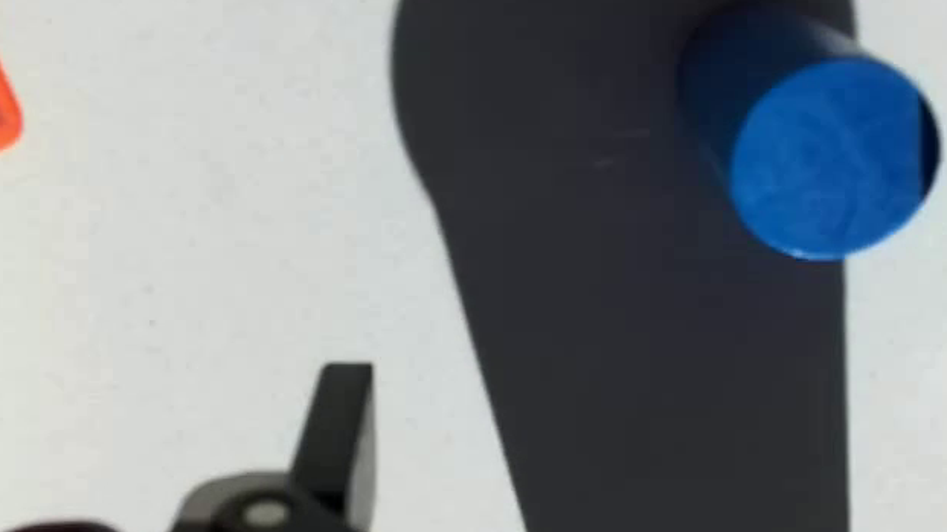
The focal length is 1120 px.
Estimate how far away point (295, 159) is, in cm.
22.2
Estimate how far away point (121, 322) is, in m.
0.24
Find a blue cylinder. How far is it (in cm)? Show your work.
Pixel: (810, 118)
Edge pixels: (718, 171), (898, 72)
Size in pixels = √((898 - 718)² + (171 - 72)²) = 205 px
Actual size ≈ 2.7 cm
Distance = focal length × actual size / size in pixels = 1120 × 2.7 / 205 = 14.8 cm
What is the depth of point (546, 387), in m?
0.24
